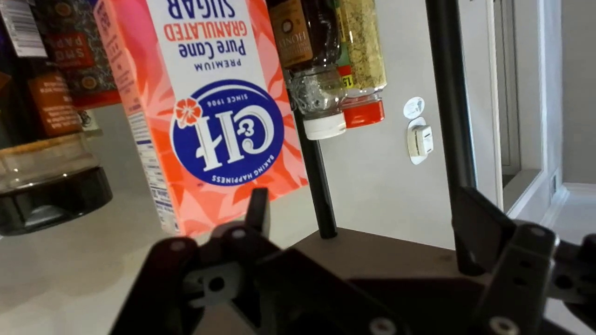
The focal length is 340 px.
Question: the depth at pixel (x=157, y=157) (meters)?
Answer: Along the camera's viewing axis, pixel (x=157, y=157) is 0.181 m out.

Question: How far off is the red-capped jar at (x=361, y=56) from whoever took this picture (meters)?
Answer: Along the camera's viewing axis, the red-capped jar at (x=361, y=56) is 0.331 m out.

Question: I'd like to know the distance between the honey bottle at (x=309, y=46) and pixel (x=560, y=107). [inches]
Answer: Between the honey bottle at (x=309, y=46) and pixel (x=560, y=107), the distance is 108.4 in.

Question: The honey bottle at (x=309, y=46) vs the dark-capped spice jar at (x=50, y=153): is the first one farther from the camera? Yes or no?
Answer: Yes.

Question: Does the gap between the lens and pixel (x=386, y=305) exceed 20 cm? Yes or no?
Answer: No.

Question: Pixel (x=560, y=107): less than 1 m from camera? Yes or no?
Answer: No.

